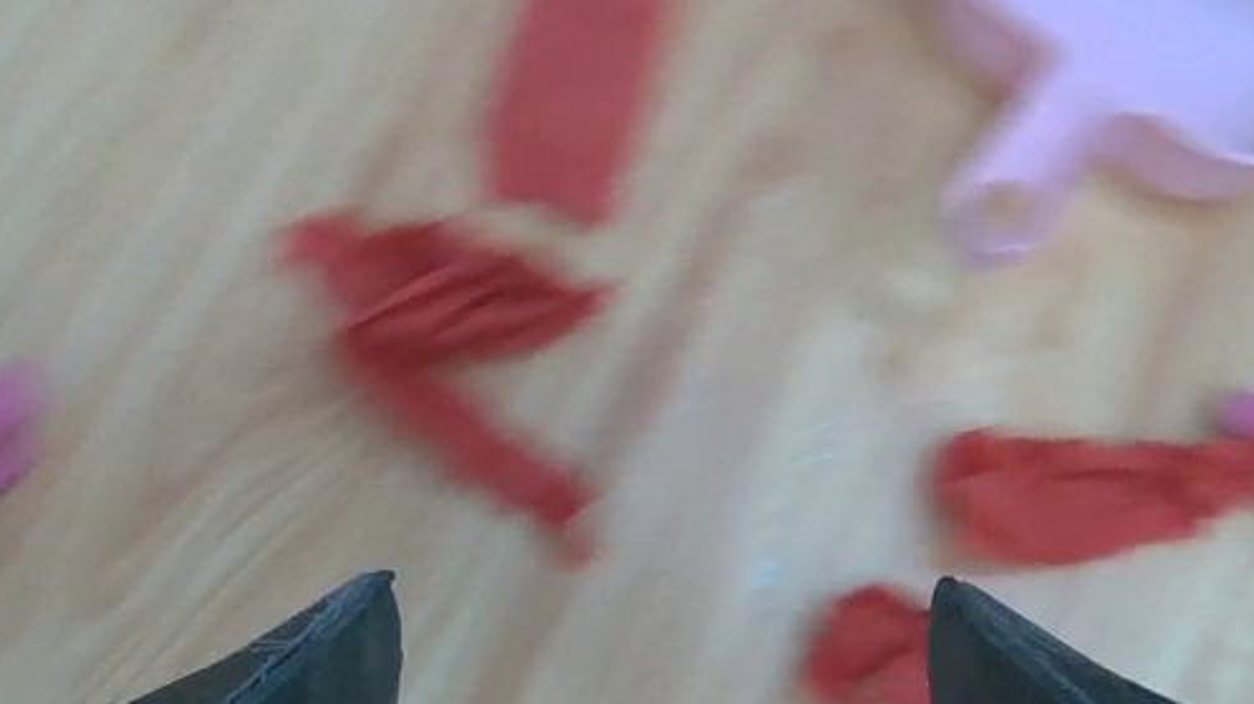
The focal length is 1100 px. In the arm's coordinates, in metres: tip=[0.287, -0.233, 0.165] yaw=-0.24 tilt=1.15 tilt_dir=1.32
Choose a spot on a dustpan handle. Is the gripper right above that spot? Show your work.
Dustpan handle: pixel (1002, 198)
Where the gripper would land: (642, 685)
Error right in the image ≈ 0.110 m
Error up in the image ≈ 0.152 m
Image right, in the arm's axes = (cos(yaw), sin(yaw)) = (cos(-0.24), sin(-0.24)) = (0.971, -0.238)
Image up, in the arm's axes = (-sin(yaw), cos(yaw)) = (0.238, 0.971)
Move = error right × image right + error up × image up = 0.110 × (0.971, -0.238) + 0.152 × (0.238, 0.971) = (0.143, 0.121) m
Target = tip + move = (0.287, -0.233) + (0.143, 0.121) = (0.430, -0.112) m
Distance to move = √(0.143² + 0.121²) = 0.187 m
Lined up (within 0.02 m)? 0.187 ≥ 0.02, so no
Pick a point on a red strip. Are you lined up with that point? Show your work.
Red strip: pixel (581, 59)
Where the gripper would land: (642, 685)
Error right in the image ≈ -0.023 m
Error up in the image ≈ 0.191 m
Image right, in the arm's axes = (cos(yaw), sin(yaw)) = (cos(-0.24), sin(-0.24)) = (0.971, -0.238)
Image up, in the arm's axes = (-sin(yaw), cos(yaw)) = (0.238, 0.971)
Move = error right × image right + error up × image up = -0.023 × (0.971, -0.238) + 0.191 × (0.238, 0.971) = (0.023, 0.191) m
Target = tip + move = (0.287, -0.233) + (0.023, 0.191) = (0.310, -0.042) m
Distance to move = √(0.023² + 0.191²) = 0.192 m
Lined up (within 0.02 m)? 0.192 ≥ 0.02, so no
